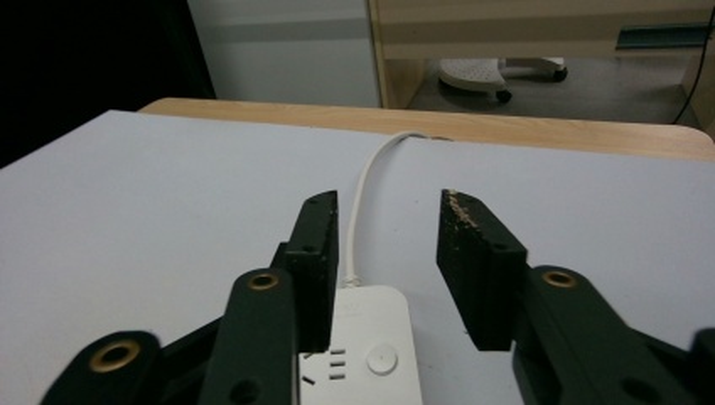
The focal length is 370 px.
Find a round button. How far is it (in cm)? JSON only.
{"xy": [383, 353], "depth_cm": 17.8}
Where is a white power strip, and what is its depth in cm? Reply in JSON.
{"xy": [363, 373], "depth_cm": 17.4}
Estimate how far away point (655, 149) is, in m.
0.345
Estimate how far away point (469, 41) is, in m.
1.160
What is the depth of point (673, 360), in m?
0.063
